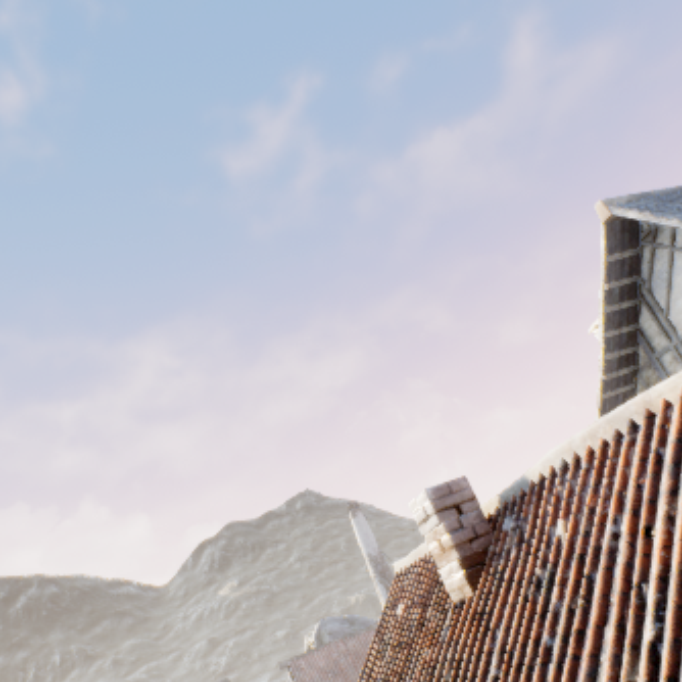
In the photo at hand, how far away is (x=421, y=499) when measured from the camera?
6967 mm

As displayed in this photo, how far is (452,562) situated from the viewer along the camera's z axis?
21.8 feet

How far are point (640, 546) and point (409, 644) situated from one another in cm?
411

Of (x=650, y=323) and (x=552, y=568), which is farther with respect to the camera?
(x=650, y=323)

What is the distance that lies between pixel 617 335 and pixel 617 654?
882 centimetres

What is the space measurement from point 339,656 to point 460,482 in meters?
27.1

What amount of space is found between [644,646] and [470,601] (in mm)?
2877

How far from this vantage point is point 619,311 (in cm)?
1181

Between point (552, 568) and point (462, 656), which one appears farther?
point (462, 656)

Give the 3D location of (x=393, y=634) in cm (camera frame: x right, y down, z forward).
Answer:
(68, 392, 815)

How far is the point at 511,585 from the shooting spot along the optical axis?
5.76 meters

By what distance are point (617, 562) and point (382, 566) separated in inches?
1198

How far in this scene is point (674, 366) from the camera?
11.5 metres

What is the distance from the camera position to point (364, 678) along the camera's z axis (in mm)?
8410

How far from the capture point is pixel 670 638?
3.45 metres

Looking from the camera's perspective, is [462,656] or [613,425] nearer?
[613,425]

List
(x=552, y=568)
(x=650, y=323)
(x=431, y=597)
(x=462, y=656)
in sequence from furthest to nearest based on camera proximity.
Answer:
(x=650, y=323)
(x=431, y=597)
(x=462, y=656)
(x=552, y=568)

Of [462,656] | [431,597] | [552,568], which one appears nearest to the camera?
[552,568]

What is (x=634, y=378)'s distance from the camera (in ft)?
40.1

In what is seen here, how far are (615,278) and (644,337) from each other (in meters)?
1.26

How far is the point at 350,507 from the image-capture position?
3468 centimetres

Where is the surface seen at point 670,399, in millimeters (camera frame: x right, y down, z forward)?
(2436, 480, 4920)

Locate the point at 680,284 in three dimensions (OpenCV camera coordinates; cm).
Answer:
(555, -79, 1120)
